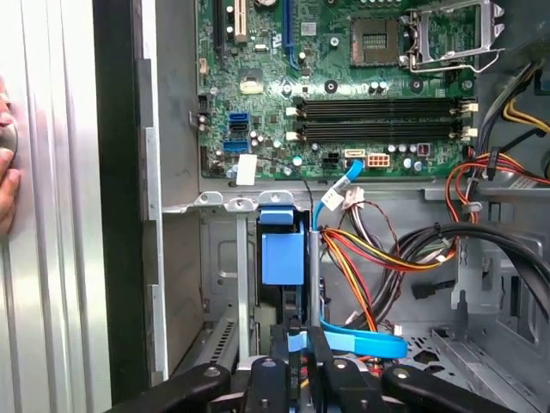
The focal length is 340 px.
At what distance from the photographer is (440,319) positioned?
32.5 centimetres

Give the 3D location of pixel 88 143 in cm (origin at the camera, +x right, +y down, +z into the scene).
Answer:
(-18.6, -6.8, 33.7)

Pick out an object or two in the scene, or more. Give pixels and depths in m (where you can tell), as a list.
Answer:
- flat blue cable [361, 343]
- disk [283, 256]: 0.172 m

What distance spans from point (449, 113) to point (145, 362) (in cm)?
29.3

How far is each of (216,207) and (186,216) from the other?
0.114 meters

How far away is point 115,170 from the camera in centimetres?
15.7

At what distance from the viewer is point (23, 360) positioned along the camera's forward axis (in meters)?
0.355

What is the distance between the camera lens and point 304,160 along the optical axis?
30.6cm

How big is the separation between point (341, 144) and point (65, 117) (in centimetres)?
27.2

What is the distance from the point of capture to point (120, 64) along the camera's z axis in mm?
154

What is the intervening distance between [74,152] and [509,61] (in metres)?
0.402

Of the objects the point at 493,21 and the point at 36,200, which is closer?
the point at 493,21

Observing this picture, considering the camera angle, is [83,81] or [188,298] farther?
[83,81]

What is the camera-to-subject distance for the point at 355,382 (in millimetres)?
100

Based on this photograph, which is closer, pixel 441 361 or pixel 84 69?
pixel 441 361

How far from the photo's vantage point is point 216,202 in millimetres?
170

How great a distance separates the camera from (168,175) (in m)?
0.246

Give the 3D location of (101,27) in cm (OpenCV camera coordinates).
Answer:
(-7.9, -8.3, 15.3)
